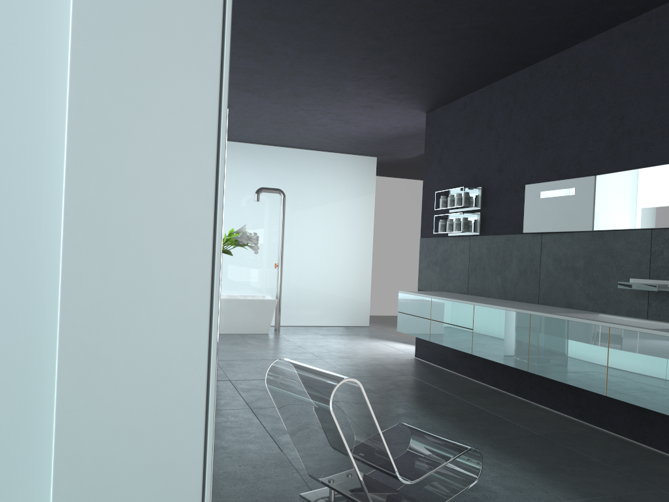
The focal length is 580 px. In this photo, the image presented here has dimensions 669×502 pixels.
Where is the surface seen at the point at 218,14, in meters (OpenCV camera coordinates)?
(-0.31, -0.67, 1.56)

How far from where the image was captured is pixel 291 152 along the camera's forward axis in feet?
40.1

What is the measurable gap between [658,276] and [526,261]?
1.74m

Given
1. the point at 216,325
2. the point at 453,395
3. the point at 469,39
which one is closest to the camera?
the point at 216,325

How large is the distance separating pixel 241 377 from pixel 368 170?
7.02m

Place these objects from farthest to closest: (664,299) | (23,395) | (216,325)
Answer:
(664,299) > (216,325) > (23,395)

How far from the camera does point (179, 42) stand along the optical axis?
1526 mm

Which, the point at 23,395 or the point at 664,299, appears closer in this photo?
the point at 23,395

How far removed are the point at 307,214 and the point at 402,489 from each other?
358 inches

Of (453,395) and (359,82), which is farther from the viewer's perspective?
(359,82)

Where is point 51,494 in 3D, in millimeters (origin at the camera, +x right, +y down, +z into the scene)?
(-709, 578, 1451)

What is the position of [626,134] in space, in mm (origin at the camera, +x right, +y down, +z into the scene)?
(2667, -1179, 5284)

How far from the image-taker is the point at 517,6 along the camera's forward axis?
5136mm

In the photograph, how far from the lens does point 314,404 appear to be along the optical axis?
3.03 meters

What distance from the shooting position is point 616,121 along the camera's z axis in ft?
17.7

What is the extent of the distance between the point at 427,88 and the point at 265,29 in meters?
2.62

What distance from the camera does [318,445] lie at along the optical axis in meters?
3.26

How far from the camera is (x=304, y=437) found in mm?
3358

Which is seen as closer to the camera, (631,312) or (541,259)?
(631,312)

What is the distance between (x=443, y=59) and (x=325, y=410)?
192 inches

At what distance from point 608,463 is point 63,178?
4477mm

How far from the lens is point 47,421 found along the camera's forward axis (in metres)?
1.32

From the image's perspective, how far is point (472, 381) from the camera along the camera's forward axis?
738 cm
